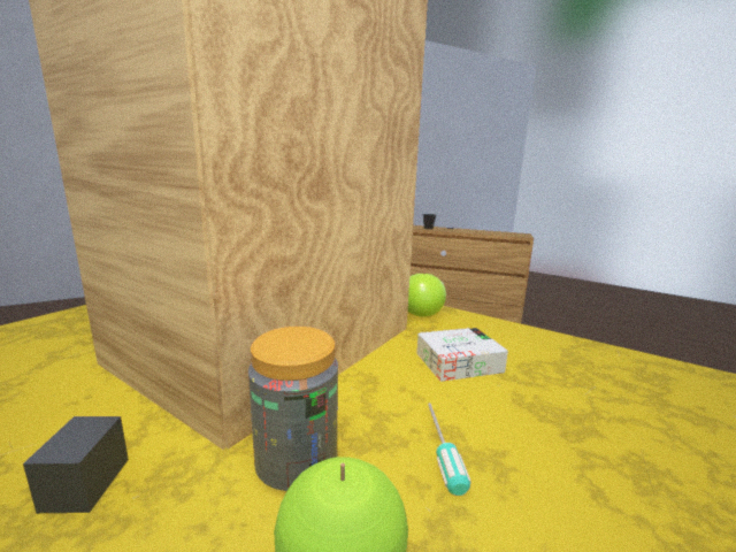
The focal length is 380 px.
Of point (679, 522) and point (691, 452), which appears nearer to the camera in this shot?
point (679, 522)

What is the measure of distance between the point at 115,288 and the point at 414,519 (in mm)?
343

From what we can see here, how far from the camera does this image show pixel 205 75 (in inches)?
9.90

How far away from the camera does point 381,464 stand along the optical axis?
318mm

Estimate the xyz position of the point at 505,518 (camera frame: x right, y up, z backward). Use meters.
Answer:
(0.098, -0.172, -0.272)

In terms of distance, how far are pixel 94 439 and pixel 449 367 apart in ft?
1.092

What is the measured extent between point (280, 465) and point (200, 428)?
0.109 metres

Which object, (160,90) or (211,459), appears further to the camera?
(211,459)

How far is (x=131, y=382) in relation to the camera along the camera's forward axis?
0.408 m

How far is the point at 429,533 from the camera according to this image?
259 mm

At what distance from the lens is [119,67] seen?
0.289m

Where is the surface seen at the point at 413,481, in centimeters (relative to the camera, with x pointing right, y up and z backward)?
(3.6, -16.2, -30.1)

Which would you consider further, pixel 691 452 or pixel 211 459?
pixel 691 452

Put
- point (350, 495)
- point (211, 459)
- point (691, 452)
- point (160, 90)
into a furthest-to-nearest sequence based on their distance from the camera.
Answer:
point (691, 452) → point (211, 459) → point (160, 90) → point (350, 495)

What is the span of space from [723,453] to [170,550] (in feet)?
1.492

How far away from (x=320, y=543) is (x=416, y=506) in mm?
115

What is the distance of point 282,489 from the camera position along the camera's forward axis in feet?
0.923

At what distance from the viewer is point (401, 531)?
8.08 inches

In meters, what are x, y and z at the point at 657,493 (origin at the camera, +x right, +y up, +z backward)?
(0.225, -0.169, -0.297)

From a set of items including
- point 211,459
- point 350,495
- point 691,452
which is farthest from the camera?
point 691,452

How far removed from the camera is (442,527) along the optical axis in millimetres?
264

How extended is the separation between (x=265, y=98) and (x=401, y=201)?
0.242 meters

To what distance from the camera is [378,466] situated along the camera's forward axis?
315 millimetres
